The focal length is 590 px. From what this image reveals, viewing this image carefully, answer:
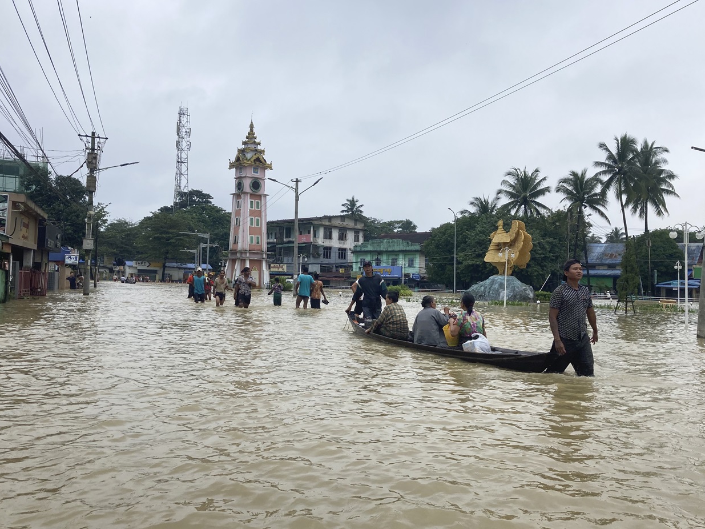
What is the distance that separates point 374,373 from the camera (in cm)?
930

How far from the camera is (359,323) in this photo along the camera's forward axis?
14898 mm

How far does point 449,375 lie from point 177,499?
19.1 ft

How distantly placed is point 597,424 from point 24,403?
6.28 meters

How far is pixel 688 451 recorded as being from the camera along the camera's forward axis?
17.4ft

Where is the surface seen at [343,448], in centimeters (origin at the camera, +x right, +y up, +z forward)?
(-8, -163, 527)

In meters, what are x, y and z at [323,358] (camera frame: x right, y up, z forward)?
(-0.52, -1.72, 10.84)

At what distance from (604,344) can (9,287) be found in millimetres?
23841

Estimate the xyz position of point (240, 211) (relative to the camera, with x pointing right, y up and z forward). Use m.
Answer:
(-13.16, 6.21, 70.03)

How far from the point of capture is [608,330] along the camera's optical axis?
19211 millimetres

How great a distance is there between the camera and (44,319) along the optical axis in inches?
678

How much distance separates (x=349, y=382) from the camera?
8502mm

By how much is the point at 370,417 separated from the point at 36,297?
27.7m

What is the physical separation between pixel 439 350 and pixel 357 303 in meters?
5.00

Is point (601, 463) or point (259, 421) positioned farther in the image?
point (259, 421)

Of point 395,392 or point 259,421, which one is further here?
point 395,392

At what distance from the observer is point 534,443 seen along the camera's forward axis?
5.54 metres

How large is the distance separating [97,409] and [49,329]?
361 inches

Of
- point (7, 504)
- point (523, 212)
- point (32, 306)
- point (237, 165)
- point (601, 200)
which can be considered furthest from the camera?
point (237, 165)

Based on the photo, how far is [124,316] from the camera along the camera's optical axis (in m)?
19.1

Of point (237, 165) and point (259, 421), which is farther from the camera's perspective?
point (237, 165)

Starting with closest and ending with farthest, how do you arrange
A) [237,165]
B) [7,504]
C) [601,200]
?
[7,504] → [601,200] → [237,165]

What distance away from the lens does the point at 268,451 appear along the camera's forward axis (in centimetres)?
513
